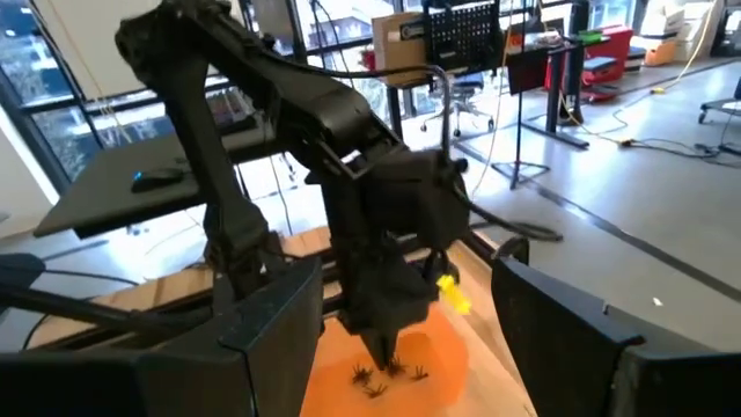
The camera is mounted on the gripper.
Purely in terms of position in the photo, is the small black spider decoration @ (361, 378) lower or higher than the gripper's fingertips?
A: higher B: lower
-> B
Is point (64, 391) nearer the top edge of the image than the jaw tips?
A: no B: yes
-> A
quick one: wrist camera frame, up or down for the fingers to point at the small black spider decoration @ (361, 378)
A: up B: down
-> B
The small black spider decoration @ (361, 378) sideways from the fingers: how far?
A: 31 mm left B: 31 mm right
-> A
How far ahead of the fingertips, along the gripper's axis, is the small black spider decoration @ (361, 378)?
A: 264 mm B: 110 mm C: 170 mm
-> A
